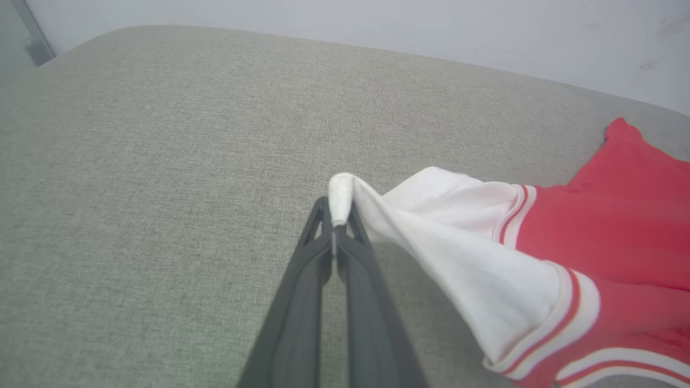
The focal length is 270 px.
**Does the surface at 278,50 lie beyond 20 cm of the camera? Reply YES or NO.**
YES

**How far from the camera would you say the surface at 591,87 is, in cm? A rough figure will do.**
about 65 cm

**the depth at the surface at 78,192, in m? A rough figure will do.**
about 0.17 m

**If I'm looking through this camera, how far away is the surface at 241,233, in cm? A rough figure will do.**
about 17 cm

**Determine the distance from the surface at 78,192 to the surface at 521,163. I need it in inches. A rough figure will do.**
about 14 in

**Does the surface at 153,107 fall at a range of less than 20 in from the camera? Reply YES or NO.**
YES

